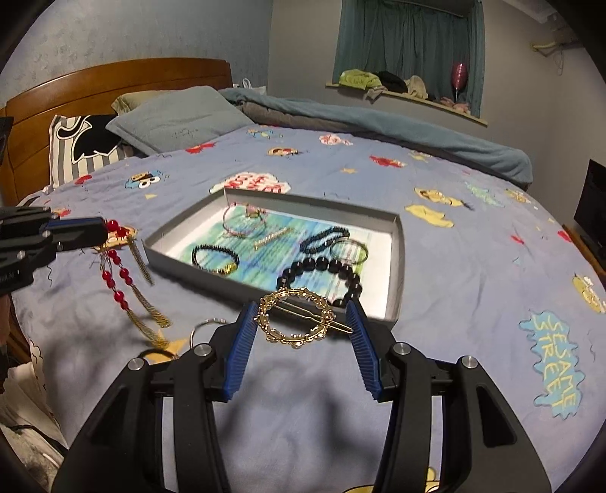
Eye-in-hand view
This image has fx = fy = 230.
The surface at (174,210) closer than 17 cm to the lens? No
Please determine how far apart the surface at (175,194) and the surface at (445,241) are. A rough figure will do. Approx. 51 cm
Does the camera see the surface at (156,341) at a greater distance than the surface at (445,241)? No
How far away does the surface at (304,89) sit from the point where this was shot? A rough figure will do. Approx. 198 cm
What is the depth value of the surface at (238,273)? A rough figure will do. Approx. 26 cm
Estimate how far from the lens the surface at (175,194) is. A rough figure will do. Approx. 43 cm
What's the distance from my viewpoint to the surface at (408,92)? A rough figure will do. Approx. 172 cm
